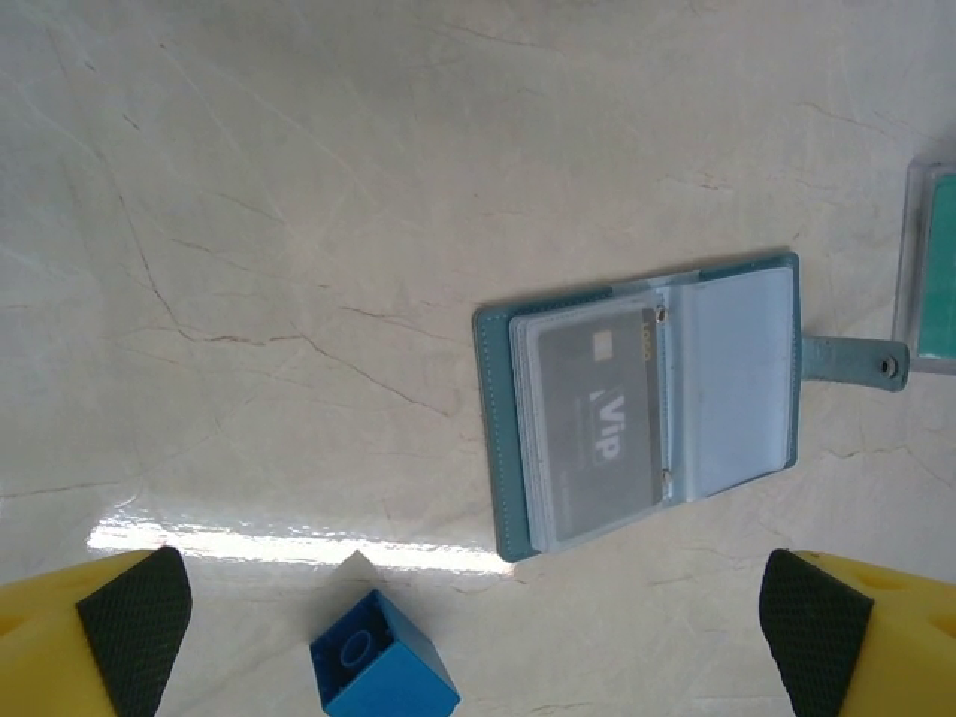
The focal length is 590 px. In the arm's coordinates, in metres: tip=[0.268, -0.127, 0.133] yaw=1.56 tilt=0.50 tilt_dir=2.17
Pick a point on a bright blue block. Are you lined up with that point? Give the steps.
Bright blue block: at (381, 672)
Where the gripper would land: (328, 410)
Offset right in the image ≈ 0.007 m
Offset up in the image ≈ -0.081 m
Image right, in the arm's axes = (cos(yaw), sin(yaw)) = (cos(1.56), sin(1.56)) = (0.011, 1.000)
Image up, in the arm's axes = (-sin(yaw), cos(yaw)) = (-1.000, 0.011)
Move = offset right * image right + offset up * image up = 0.007 * (0.011, 1.000) + (-0.081) * (-1.000, 0.011) = (0.081, 0.006) m
Target = tip + move = (0.268, -0.127) + (0.081, 0.006) = (0.349, -0.121) m
Length of the move = sqrt(0.081^2 + 0.006^2) = 0.081 m
Lined up (within 0.02 m)? 0.081 >= 0.02, so no
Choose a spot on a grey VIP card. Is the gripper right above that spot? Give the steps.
Grey VIP card: at (598, 418)
Where the gripper would land: (328, 410)
Offset right in the image ≈ 0.101 m
Offset up in the image ≈ -0.011 m
Image right, in the arm's axes = (cos(yaw), sin(yaw)) = (cos(1.56), sin(1.56)) = (0.011, 1.000)
Image up, in the arm's axes = (-sin(yaw), cos(yaw)) = (-1.000, 0.011)
Move = offset right * image right + offset up * image up = 0.101 * (0.011, 1.000) + (-0.011) * (-1.000, 0.011) = (0.012, 0.101) m
Target = tip + move = (0.268, -0.127) + (0.012, 0.101) = (0.280, -0.026) m
Length of the move = sqrt(0.012^2 + 0.101^2) = 0.102 m
Lined up (within 0.02 m)? 0.102 >= 0.02, so no
